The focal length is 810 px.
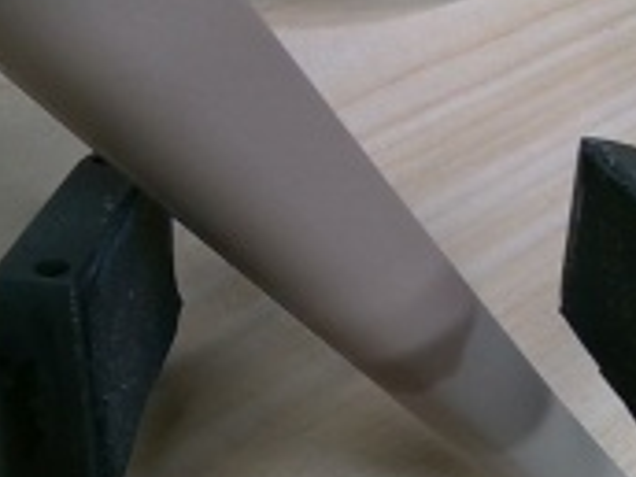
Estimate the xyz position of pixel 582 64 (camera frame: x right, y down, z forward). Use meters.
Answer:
(0.051, -0.034, 0.153)

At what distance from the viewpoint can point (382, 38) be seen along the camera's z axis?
0.140 m

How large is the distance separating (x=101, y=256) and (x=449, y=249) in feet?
0.237

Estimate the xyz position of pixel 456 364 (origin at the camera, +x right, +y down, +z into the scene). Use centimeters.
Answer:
(1.4, 1.3, 8.3)

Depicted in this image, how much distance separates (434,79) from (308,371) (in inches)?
2.24

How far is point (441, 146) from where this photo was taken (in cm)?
13.8

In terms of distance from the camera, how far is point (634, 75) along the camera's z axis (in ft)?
0.514

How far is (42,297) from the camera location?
6.8cm

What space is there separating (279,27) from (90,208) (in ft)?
0.215

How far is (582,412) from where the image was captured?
0.132 meters

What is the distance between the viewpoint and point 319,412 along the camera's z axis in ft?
0.388

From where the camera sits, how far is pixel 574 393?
13.3 cm

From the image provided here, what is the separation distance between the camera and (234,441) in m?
0.113

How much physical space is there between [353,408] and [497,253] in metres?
0.037

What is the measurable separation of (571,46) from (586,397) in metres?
0.067

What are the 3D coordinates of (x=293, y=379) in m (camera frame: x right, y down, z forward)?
(-0.003, 0.020, 0.118)

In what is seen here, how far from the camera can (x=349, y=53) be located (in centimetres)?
13.7
